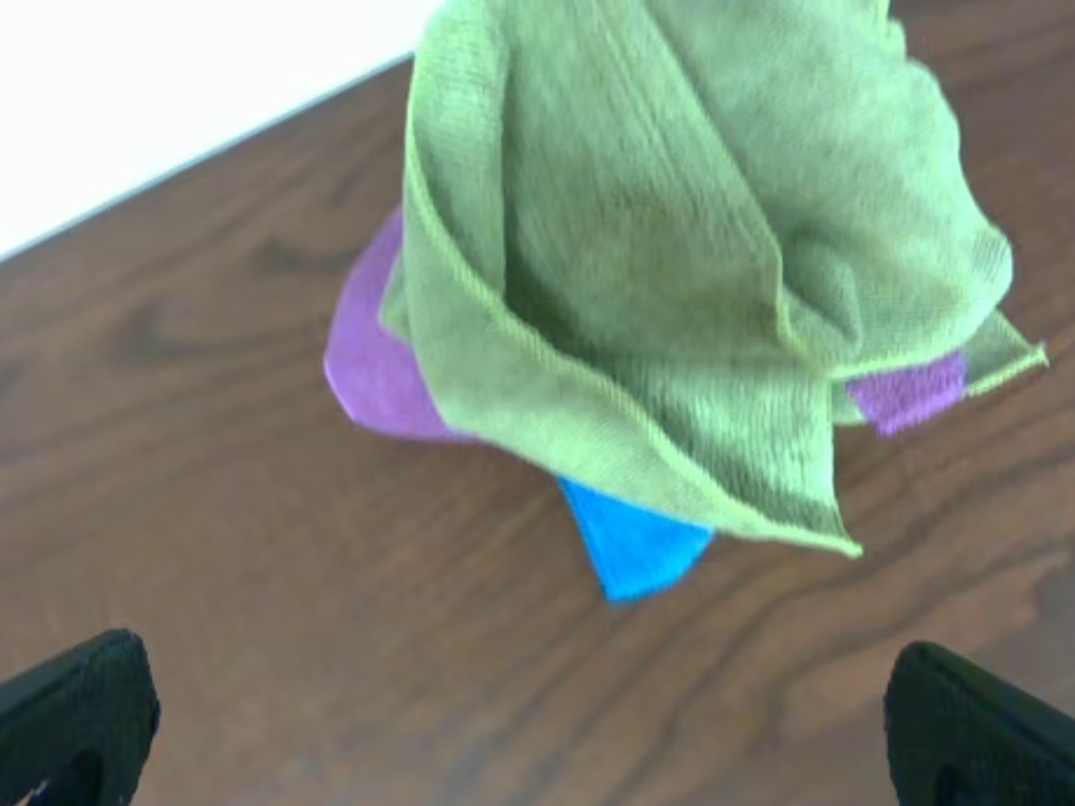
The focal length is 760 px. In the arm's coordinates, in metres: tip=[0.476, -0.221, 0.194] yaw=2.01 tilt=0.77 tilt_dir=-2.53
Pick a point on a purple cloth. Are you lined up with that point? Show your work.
Purple cloth: pixel (902, 397)
Going straight down, the gripper lands at: (602, 683)
Error right in the picture ≈ 0.100 m
Error up in the picture ≈ 0.086 m
Picture right, in the arm's axes = (cos(yaw), sin(yaw)) = (cos(2.01), sin(2.01)) = (-0.425, 0.905)
Picture up, in the arm's axes = (-sin(yaw), cos(yaw)) = (-0.905, -0.425)
Move = error right × picture right + error up × picture up = 0.100 × (-0.425, 0.905) + 0.086 × (-0.905, -0.425) = (-0.120, 0.054) m
New position = tip + move = (0.476, -0.221) + (-0.120, 0.054) = (0.356, -0.167) m
Length of the move = √((-0.120)² + 0.054²) = 0.132 m
Lined up (within 0.02 m)? 0.132 ≥ 0.02, so no
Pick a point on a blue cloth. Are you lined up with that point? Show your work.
Blue cloth: pixel (647, 547)
Going straight down, the gripper lands at: (602, 683)
Error right in the picture ≈ 0.018 m
Error up in the picture ≈ 0.049 m
Picture right, in the arm's axes = (cos(yaw), sin(yaw)) = (cos(2.01), sin(2.01)) = (-0.425, 0.905)
Picture up, in the arm's axes = (-sin(yaw), cos(yaw)) = (-0.905, -0.425)
Move = error right × picture right + error up × picture up = 0.018 × (-0.425, 0.905) + 0.049 × (-0.905, -0.425) = (-0.052, -0.005) m
New position = tip + move = (0.476, -0.221) + (-0.052, -0.005) = (0.424, -0.226) m
Length of the move = √((-0.052)² + (-0.005)²) = 0.052 m
Lined up (within 0.02 m)? 0.052 ≥ 0.02, so no
